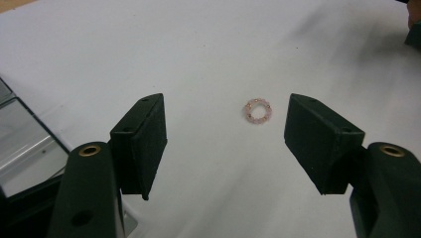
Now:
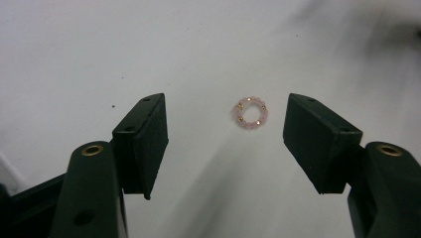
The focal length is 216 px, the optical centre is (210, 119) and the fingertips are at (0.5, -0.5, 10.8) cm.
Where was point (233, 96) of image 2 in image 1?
[242, 98]
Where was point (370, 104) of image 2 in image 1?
[363, 103]
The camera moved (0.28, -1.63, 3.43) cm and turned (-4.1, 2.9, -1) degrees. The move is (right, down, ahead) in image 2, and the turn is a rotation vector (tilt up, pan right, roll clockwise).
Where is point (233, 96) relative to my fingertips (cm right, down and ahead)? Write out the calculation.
Same point in image 1: (242, 98)
Lens distortion: small
Corrected for the turn = (242, 98) rotated by (4.1, -2.9, 1) degrees = (232, 83)
Parallax in y = 83 - 96 = -13 px
Pixels from centre = 83 - 119 = -36 px
Depth = (focal length * move down - pixels from centre * move ahead) / parallax = (216 * (-1.63) - (-36) * 3.43) / (-13) = (-352.08 - (-123.48)) / (-13) = -228.6 / (-13) = 17.6 cm
Right of the camera = (x - centre x) * depth / focal length = (233 - 210) * 17.6 / 216 = 1.9 cm
Down from the camera = (y - centre y) * depth / focal length = (96 - 119) * 17.6 / 216 = -1.9 cm
Offset = (right, down, depth) - fingertips = (1.9, -1.9, 17.6) - (0.5, -0.5, 10.8) = (1.4, -1.4, 6.8) cm
Would closing now pinch that exact spot? no
